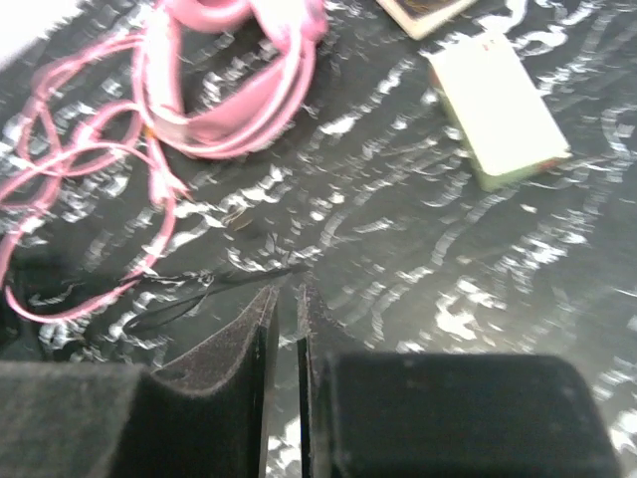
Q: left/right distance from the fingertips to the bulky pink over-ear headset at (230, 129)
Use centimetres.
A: 6.0 centimetres left
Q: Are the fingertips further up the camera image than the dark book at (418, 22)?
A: no
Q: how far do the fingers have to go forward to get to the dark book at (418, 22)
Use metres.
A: 0.305 metres
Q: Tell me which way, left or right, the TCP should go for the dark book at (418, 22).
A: right
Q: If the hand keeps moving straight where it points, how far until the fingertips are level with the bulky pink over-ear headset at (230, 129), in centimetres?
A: 24.5 centimetres
